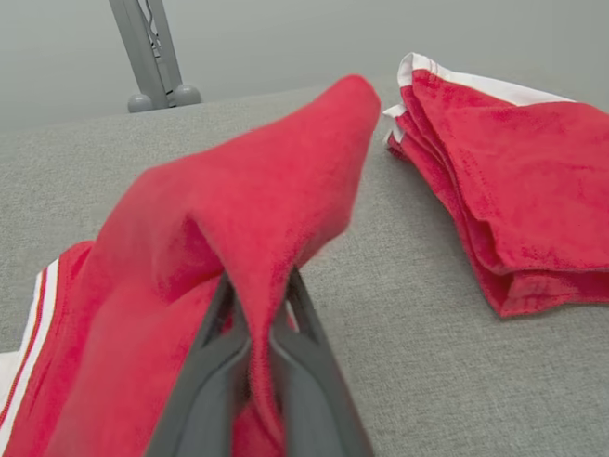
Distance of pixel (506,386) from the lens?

Close to 21.6cm.

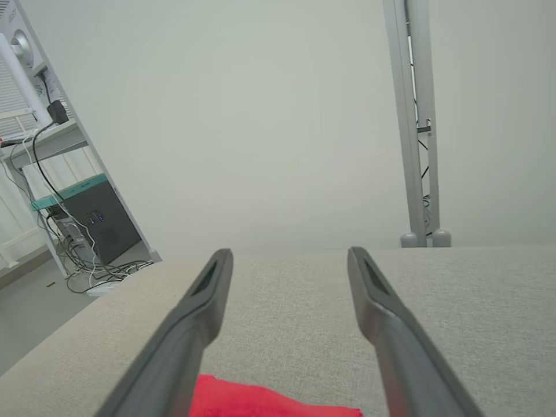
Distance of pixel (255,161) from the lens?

Close to 78.7cm.

